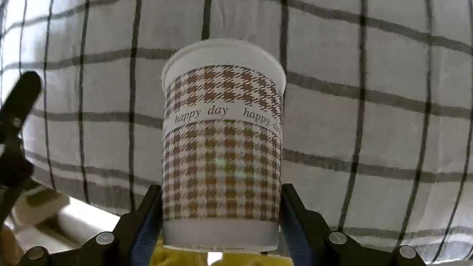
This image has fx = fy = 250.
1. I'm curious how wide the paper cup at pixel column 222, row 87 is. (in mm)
About 51 millimetres across.
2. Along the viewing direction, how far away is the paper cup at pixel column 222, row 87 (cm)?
Roughly 9.9 centimetres.
